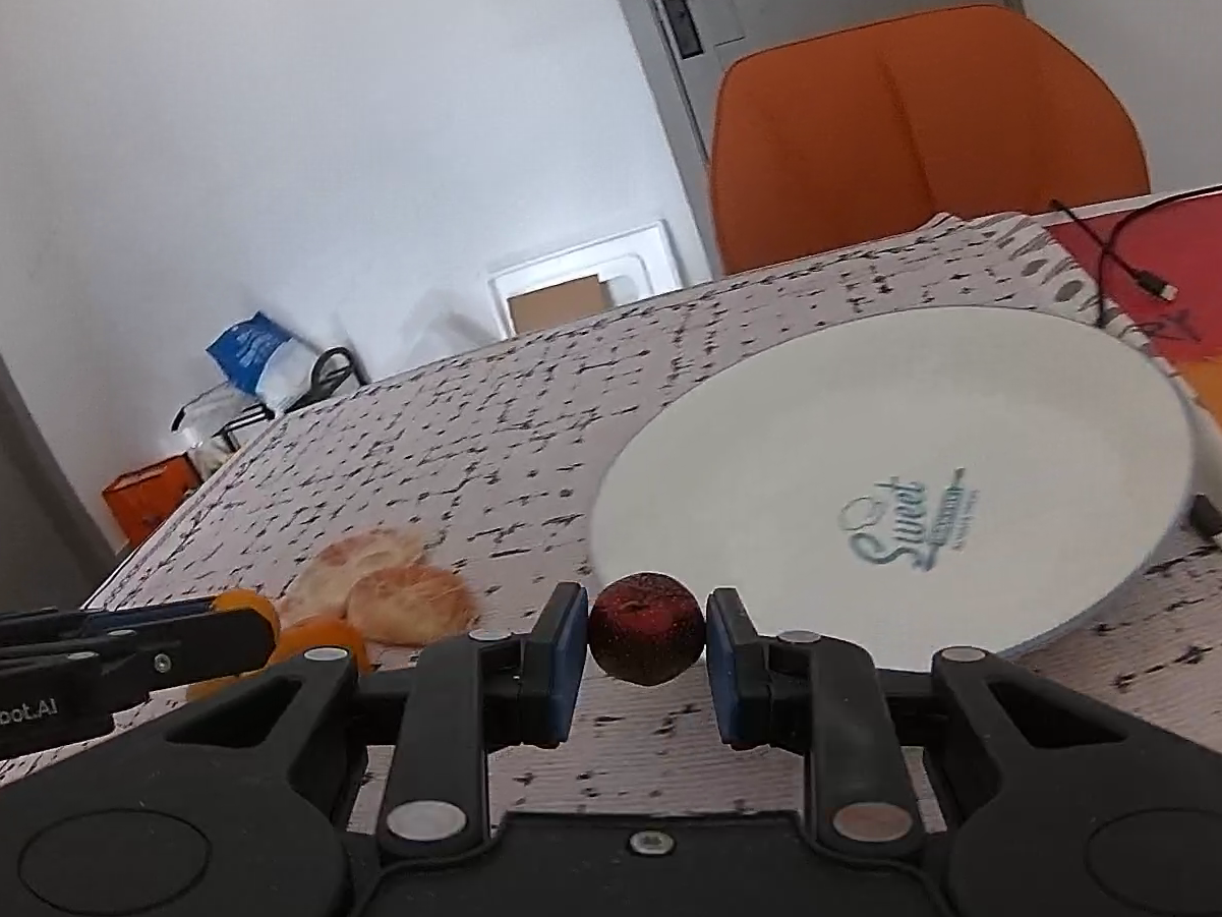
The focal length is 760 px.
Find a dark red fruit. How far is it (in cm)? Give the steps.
Position in the image: (643, 619)
Endpoints: (646, 573), (646, 685)
Span in the image = 685 - 573 = 112 px
Physical span ≈ 2.0 cm
Depth = focal length * physical span / span in the image = 760 * 2.0 / 112 = 13.6 cm
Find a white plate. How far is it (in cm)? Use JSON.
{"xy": [910, 485], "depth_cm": 27.4}
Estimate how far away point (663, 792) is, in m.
0.196
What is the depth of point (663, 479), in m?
0.291
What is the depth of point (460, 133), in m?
1.728
